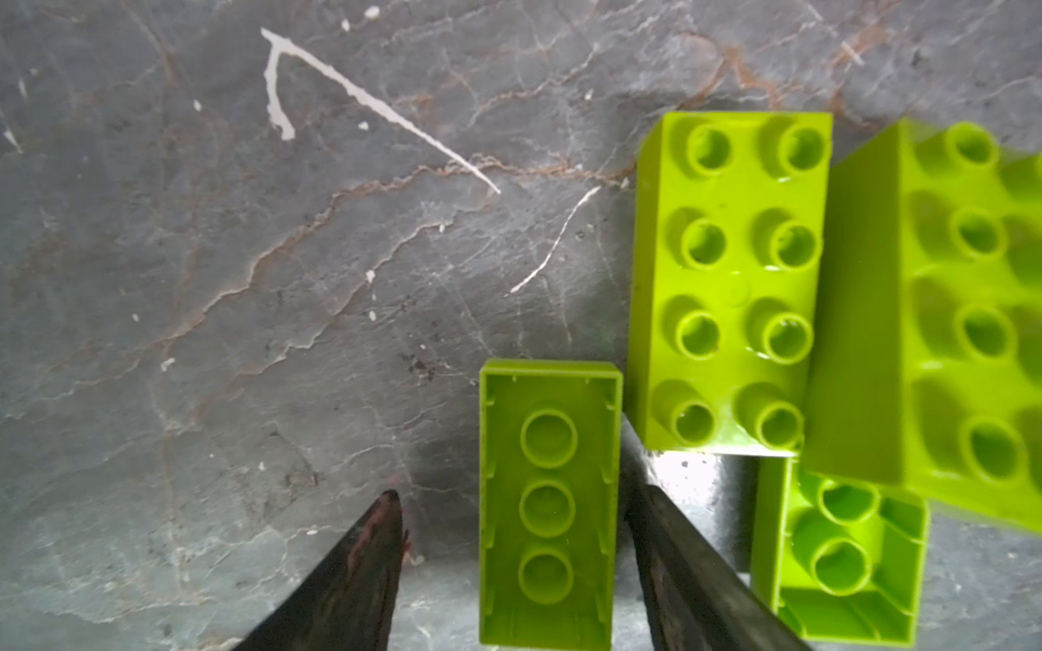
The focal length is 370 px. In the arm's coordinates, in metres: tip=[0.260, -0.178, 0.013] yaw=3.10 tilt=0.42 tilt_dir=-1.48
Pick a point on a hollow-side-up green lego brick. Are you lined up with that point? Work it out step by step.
Hollow-side-up green lego brick: at (547, 502)
Going straight down, the gripper lands at: (517, 519)
Error right in the image ≈ 0.008 m
Error up in the image ≈ 0.008 m
Image right, in the arm's axes = (cos(yaw), sin(yaw)) = (cos(3.10), sin(3.10)) = (-0.999, 0.042)
Image up, in the arm's axes = (-sin(yaw), cos(yaw)) = (-0.042, -0.999)
Move = error right * image right + error up * image up = 0.008 * (-0.999, 0.042) + 0.008 * (-0.042, -0.999) = (-0.008, -0.008) m
Goal = tip + move = (0.260, -0.178) + (-0.008, -0.008) = (0.252, -0.186) m
Length of the move = sqrt((-0.008)^2 + (-0.008)^2) = 0.011 m
Lined up (within 0.02 m)? 0.011 < 0.02, so yes
